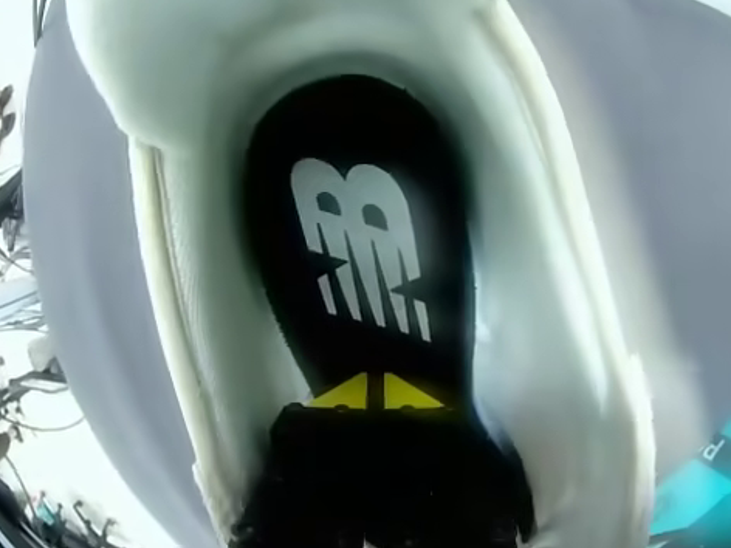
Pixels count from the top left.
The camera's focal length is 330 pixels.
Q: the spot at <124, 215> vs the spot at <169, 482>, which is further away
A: The spot at <169, 482>.
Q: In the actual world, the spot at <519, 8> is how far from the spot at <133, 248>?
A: ~0.214 m.
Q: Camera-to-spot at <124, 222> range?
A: ~0.124 m.
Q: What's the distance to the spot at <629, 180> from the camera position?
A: ~0.117 m.
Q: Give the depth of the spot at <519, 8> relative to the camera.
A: ~0.101 m.
